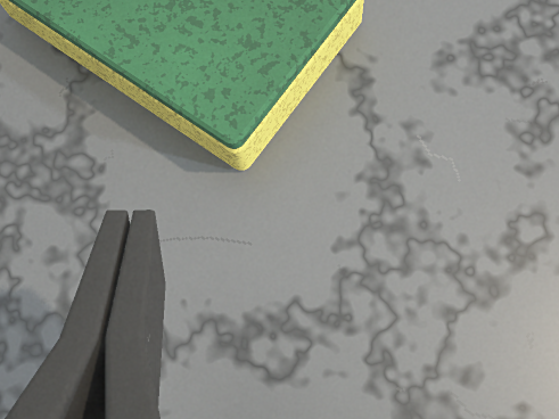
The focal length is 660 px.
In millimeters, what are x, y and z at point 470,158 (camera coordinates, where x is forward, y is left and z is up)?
(203, -59, 16)

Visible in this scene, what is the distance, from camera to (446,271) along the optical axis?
193 mm

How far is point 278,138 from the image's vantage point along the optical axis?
0.684 feet

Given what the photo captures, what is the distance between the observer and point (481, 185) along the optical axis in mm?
200

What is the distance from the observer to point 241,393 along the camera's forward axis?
7.35 inches

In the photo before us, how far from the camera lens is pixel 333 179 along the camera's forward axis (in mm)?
203

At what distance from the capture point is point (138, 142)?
8.30 inches

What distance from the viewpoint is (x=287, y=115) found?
0.207 m

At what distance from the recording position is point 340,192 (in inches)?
7.95

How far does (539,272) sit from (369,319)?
0.051 metres

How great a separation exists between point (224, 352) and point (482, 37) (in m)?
0.129

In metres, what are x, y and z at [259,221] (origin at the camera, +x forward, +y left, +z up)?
(0.201, 0.006, -0.004)

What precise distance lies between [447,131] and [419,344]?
6.6 centimetres
